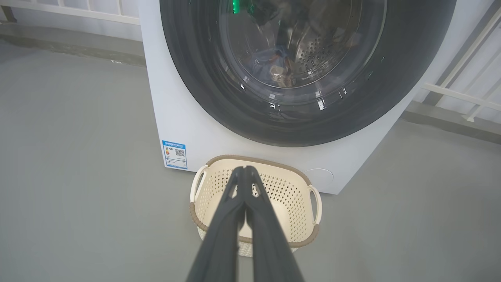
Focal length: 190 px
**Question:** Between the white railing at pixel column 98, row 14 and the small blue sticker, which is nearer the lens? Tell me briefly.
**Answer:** The small blue sticker, it seems.

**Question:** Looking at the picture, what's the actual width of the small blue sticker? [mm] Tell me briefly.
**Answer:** 67 mm or so.

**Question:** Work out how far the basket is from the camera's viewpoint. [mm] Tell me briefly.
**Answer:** 547 mm, roughly.

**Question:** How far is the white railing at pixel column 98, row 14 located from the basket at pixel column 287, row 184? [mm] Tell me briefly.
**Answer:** Looks like 1264 mm.

